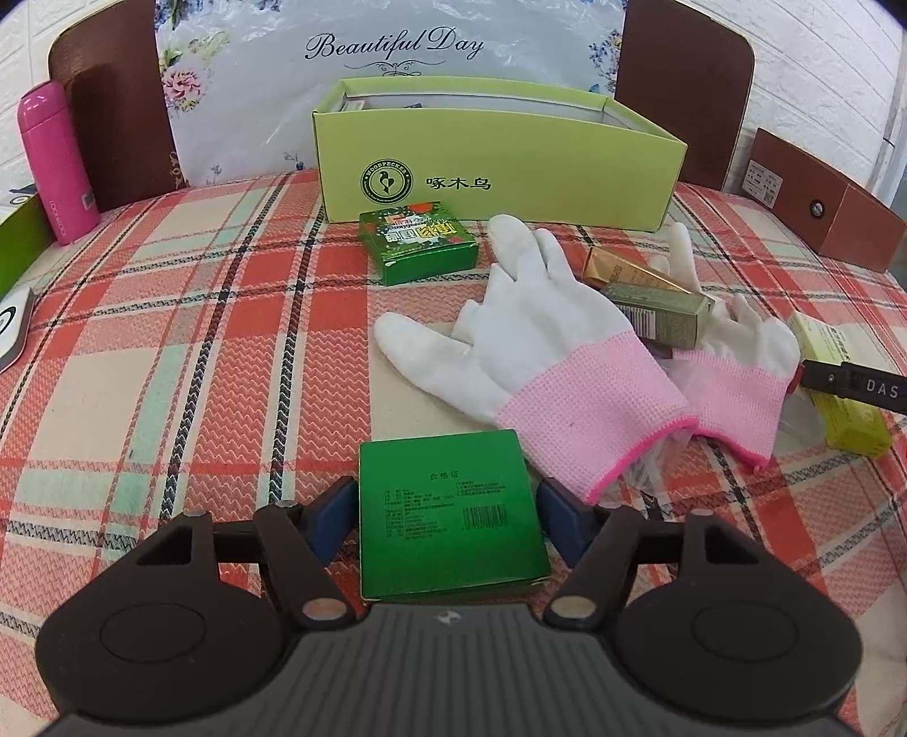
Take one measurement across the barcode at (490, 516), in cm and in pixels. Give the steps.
Real span ≈ 1.4 cm
Edges: (463, 519), (507, 515)
Span in the image = √((507 − 463)² + (519 − 515)²) = 44 px
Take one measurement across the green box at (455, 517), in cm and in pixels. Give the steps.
Real span ≈ 5.5 cm
Edges: (360, 526), (535, 510)
Span in the image = √((535 − 360)² + (526 − 510)²) = 176 px
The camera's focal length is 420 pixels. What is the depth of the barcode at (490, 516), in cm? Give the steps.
Distance from the camera = focal length × real span / span in the image = 420 × 1.4 / 44 = 13.4 cm
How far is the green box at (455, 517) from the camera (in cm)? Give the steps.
Distance from the camera = focal length × real span / span in the image = 420 × 5.5 / 176 = 13.1 cm
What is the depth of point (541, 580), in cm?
11.6
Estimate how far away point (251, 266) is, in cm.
24.9
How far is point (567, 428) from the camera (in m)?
0.163
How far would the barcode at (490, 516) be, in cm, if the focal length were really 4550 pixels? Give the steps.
Distance from the camera = focal length × real span / span in the image = 4550 × 1.4 / 44 = 144.8 cm
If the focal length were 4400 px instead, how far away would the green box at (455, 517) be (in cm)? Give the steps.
Distance from the camera = focal length × real span / span in the image = 4400 × 5.5 / 176 = 137.5 cm
